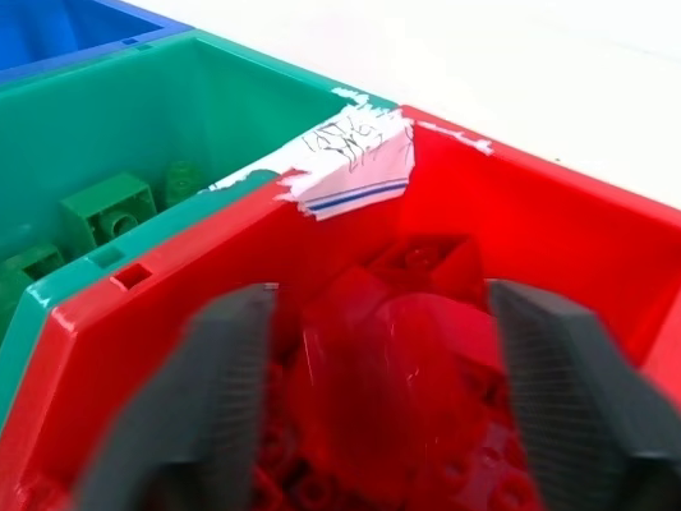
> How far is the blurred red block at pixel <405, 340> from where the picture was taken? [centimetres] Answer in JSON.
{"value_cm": 15.3}
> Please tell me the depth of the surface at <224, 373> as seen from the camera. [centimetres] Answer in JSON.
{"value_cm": 6.9}
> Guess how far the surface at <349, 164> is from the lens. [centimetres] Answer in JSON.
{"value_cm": 16.3}
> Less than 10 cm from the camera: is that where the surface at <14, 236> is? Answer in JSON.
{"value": false}
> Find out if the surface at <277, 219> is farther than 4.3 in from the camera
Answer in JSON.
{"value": true}
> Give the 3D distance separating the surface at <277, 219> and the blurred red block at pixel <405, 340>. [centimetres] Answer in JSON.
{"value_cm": 5.3}
